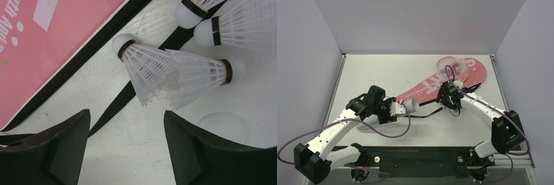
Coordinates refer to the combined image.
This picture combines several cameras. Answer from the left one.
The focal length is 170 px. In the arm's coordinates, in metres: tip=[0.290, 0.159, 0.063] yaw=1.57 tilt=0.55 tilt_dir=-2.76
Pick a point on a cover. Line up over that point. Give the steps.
Cover: at (18, 50)
Where the gripper would land: (139, 87)
Offset right in the image ≈ -0.162 m
Offset up in the image ≈ 0.044 m
Image right, in the arm's axes = (cos(yaw), sin(yaw)) = (cos(1.57), sin(1.57)) = (0.001, 1.000)
Image up, in the arm's axes = (-sin(yaw), cos(yaw)) = (-1.000, 0.001)
Move = offset right * image right + offset up * image up = -0.162 * (0.001, 1.000) + 0.044 * (-1.000, 0.001) = (-0.044, -0.162) m
New position = tip + move = (0.290, 0.159) + (-0.044, -0.162) = (0.246, -0.003) m
Length of the move = sqrt((-0.044)^2 + (-0.162)^2) = 0.168 m
Lined up already (within 0.02 m)? 0.168 >= 0.02, so no
